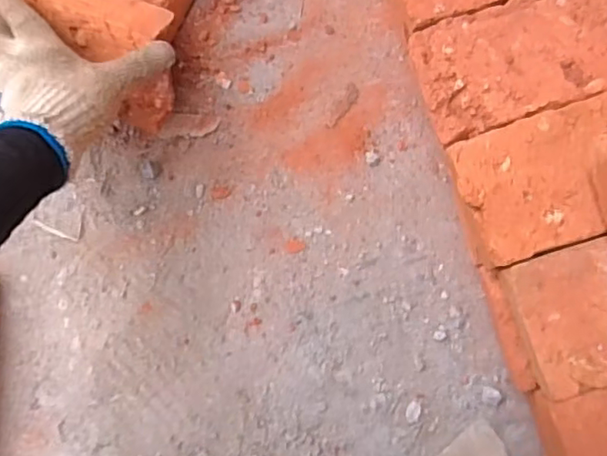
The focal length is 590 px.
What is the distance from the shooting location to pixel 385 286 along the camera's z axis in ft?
1.835

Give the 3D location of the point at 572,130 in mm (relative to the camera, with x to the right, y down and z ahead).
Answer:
(214, -77, 445)

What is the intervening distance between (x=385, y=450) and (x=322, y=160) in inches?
10.41

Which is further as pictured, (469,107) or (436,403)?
(436,403)

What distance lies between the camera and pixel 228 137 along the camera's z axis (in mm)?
595

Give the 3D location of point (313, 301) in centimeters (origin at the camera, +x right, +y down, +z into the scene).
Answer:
(1.2, 6.4, 56.6)

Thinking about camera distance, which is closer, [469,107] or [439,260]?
[469,107]

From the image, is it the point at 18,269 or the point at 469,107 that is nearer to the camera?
the point at 469,107

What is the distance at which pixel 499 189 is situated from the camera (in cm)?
45.0

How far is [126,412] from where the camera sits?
1.884 ft

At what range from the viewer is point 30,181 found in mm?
414

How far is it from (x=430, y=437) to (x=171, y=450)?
225 millimetres

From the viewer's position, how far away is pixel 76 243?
600 millimetres

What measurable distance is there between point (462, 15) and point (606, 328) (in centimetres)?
27.4

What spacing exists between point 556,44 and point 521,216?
0.152 meters

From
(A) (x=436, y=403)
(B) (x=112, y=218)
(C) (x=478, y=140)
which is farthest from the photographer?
(B) (x=112, y=218)

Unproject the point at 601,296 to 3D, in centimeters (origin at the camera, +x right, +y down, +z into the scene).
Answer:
(22.4, 5.0, 43.8)

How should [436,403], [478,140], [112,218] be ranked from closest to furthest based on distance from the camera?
[478,140]
[436,403]
[112,218]

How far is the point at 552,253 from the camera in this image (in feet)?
1.460

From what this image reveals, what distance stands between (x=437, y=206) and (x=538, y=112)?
14.1 cm

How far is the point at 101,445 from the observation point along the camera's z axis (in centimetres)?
57.4

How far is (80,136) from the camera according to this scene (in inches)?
17.52

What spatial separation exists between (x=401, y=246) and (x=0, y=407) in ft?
1.280
